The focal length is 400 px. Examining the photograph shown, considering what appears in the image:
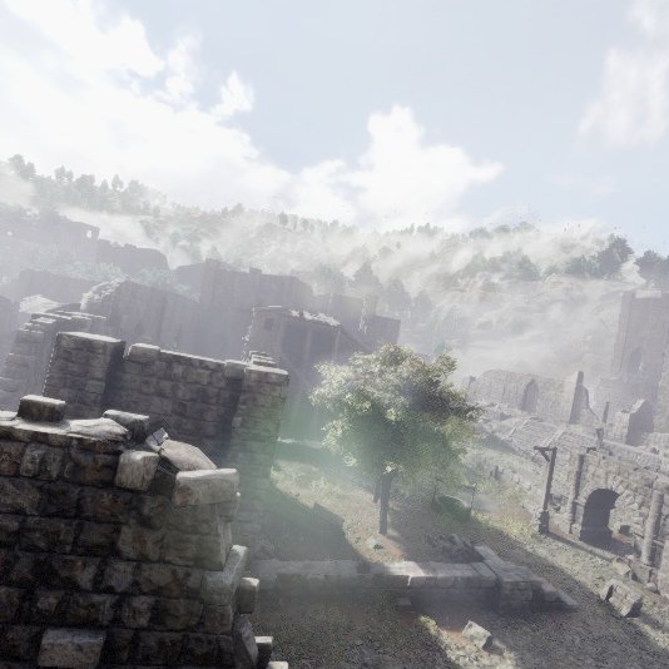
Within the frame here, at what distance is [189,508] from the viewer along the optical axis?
16.7ft

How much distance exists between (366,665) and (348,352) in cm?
2578

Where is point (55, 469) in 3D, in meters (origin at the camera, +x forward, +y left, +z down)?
(4.85, 3.26, 1.59)

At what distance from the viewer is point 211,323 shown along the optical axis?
46477 mm

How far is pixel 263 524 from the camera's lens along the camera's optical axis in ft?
53.5

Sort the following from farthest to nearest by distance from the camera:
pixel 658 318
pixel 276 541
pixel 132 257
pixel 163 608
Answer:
pixel 132 257 → pixel 658 318 → pixel 276 541 → pixel 163 608

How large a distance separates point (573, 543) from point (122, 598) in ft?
80.1

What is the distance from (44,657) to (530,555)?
2061cm

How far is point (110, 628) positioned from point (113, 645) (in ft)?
0.72

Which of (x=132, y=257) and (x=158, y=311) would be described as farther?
(x=132, y=257)

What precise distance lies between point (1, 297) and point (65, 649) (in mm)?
34902

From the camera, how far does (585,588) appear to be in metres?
16.8

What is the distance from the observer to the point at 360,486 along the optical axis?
931 inches

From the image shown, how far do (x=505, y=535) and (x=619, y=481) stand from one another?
6712mm

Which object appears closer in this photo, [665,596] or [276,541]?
[276,541]

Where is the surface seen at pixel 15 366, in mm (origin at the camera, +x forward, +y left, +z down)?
(17007, 13033, 1330)

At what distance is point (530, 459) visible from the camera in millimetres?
36991

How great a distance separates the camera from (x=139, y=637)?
16.6 ft

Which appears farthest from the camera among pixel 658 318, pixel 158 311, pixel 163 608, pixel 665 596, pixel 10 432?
pixel 658 318

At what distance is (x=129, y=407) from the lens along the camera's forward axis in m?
11.1

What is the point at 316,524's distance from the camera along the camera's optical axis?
53.4ft

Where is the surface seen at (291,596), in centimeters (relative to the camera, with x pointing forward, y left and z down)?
(1222, 129, 796)
